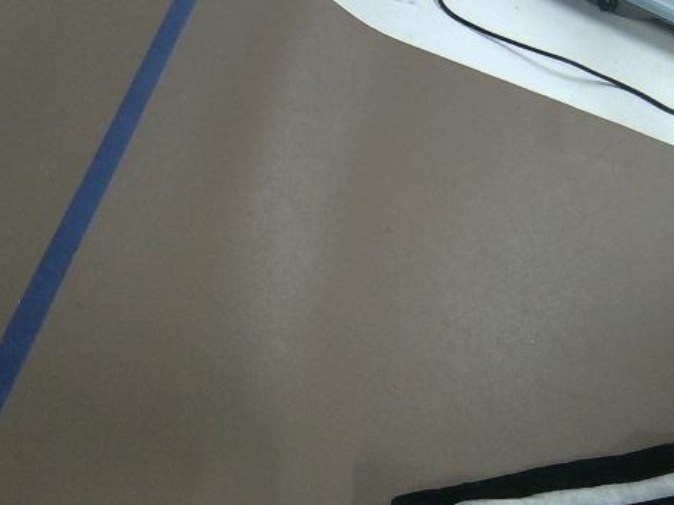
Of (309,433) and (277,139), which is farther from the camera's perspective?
(277,139)

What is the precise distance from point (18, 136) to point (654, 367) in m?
0.290

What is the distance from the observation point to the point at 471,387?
0.271 m

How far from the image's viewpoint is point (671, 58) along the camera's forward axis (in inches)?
23.51

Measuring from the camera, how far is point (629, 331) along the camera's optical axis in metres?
0.306

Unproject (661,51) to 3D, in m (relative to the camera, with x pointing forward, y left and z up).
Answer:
(0.599, -0.288, 0.178)

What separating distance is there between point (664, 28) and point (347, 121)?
0.437m

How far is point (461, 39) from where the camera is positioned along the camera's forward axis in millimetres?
537

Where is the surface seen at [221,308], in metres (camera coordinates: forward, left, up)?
(0.260, 0.045, -0.022)

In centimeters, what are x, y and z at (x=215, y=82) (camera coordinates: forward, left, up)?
(31.3, 5.6, 7.8)

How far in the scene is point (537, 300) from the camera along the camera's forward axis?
11.86 inches

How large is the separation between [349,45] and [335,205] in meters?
0.099

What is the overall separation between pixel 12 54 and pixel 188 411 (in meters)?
0.174

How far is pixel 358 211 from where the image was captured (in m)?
0.299

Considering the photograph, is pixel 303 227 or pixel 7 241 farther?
pixel 303 227

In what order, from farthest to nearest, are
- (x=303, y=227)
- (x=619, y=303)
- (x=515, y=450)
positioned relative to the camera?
(x=619, y=303) > (x=303, y=227) > (x=515, y=450)

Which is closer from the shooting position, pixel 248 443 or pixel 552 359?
pixel 248 443

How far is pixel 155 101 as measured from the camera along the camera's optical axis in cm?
29.9

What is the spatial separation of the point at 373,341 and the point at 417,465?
5.1 cm

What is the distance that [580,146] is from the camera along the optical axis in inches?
14.05

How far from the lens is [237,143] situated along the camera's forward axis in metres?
0.300

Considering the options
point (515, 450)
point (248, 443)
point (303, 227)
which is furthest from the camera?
point (303, 227)

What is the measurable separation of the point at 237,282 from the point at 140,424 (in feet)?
0.217
